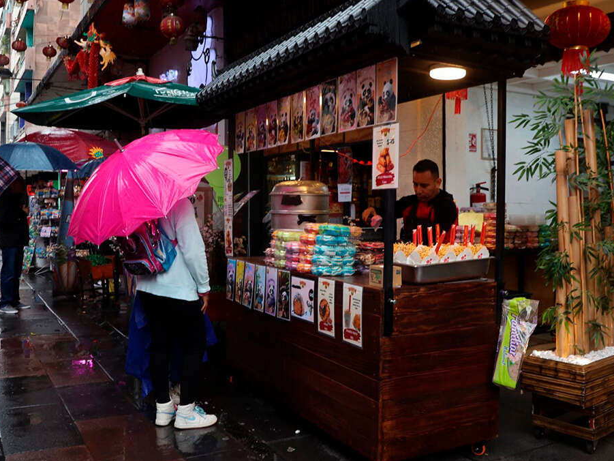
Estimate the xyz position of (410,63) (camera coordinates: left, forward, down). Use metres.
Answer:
(-0.78, 4.43, -1.27)

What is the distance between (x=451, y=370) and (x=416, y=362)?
0.35 m

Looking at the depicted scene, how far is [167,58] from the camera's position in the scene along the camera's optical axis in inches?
519

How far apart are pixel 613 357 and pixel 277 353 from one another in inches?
106

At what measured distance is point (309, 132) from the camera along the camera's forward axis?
502 centimetres

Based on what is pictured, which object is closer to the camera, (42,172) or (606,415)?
(606,415)

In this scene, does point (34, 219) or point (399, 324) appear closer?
point (399, 324)

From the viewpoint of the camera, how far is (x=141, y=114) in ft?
24.7

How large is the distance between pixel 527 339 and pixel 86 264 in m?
8.56

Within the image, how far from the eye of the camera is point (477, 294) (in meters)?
4.32

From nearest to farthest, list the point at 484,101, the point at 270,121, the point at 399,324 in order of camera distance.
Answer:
the point at 399,324 < the point at 270,121 < the point at 484,101

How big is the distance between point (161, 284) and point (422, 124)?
517cm

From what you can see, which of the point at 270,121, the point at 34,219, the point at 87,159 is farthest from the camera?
the point at 34,219

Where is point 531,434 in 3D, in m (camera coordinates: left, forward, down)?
(-1.82, 4.86, 1.66)

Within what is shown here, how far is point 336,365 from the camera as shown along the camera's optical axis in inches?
169

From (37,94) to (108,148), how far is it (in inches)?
213

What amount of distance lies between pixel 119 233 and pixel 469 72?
9.94 feet

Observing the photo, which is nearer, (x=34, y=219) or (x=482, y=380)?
(x=482, y=380)

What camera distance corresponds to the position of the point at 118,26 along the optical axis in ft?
40.9

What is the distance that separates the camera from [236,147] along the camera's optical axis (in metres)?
6.28

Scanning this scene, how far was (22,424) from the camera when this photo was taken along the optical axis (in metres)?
4.80

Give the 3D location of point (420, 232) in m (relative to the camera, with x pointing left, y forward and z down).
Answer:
(-0.87, 4.53, 0.01)

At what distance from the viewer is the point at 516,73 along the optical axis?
15.4 feet
